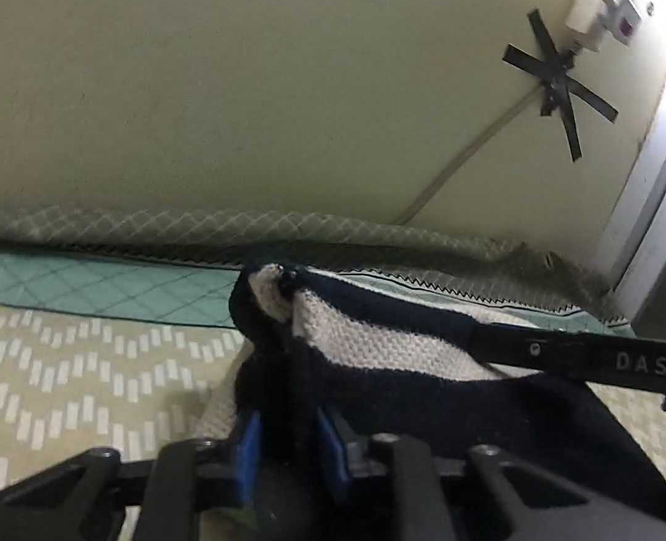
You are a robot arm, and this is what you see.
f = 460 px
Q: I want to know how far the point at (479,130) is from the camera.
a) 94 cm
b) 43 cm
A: b
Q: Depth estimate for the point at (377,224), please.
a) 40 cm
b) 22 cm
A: a
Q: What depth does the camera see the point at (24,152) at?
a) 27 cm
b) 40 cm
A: a
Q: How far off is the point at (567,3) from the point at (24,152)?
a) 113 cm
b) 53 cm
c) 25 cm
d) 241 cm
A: b
